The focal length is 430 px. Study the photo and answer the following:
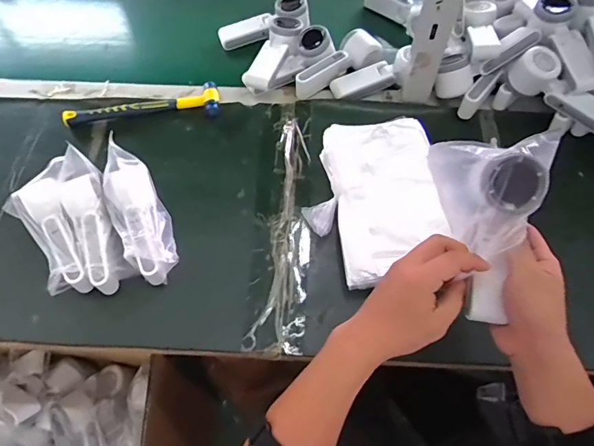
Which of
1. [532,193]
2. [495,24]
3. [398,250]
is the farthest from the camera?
[495,24]

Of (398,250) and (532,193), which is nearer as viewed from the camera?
(532,193)

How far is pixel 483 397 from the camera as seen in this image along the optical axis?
17.15 inches

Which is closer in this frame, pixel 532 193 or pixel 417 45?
pixel 532 193

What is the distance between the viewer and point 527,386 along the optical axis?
39.3cm

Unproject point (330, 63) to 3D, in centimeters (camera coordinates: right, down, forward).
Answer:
(5.6, -26.4, 70.6)

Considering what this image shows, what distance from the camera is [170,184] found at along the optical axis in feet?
2.073

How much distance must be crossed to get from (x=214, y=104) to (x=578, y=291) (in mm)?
576

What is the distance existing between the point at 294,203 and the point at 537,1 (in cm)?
49.0

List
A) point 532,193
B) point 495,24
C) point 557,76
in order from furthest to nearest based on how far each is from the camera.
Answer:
1. point 495,24
2. point 557,76
3. point 532,193

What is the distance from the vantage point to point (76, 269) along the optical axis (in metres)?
0.519

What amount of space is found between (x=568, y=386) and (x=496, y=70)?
0.508 meters

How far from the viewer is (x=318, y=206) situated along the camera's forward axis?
1.936ft

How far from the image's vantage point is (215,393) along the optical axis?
112.6 centimetres

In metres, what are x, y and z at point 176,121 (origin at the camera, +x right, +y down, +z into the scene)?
(-0.189, -0.160, 0.671)

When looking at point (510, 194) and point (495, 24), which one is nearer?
point (510, 194)

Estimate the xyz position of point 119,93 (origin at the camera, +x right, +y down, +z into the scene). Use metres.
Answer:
(-0.301, -0.219, 0.722)

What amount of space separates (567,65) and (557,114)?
0.070 m

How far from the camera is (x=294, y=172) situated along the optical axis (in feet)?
2.074

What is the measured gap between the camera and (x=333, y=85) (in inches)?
27.99

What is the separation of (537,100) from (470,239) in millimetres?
364

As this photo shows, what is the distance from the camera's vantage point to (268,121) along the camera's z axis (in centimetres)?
69.0

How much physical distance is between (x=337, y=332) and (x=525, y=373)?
17.6 cm
